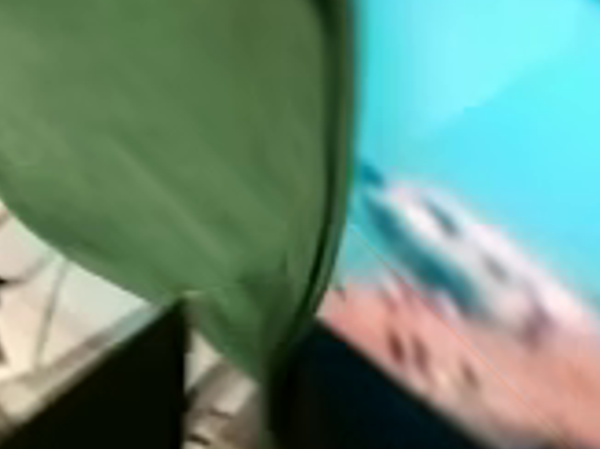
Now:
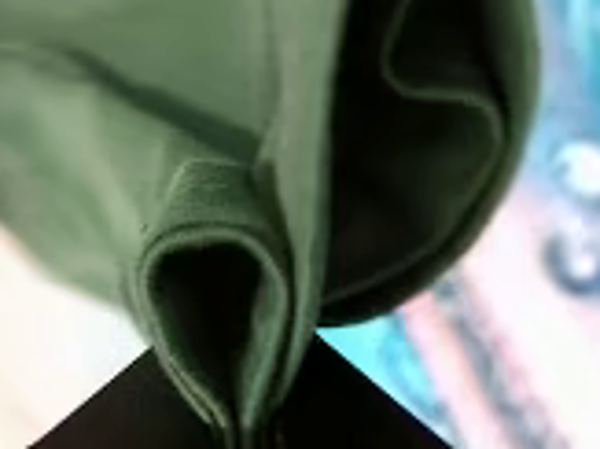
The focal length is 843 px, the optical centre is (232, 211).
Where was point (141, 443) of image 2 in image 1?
on the gripper
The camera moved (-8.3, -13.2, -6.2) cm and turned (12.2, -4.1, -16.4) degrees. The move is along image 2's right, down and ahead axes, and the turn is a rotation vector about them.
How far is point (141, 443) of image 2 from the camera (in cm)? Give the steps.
In image 1: it moves with the camera, so can't triangulate
Estimated depth: about 12.9 cm
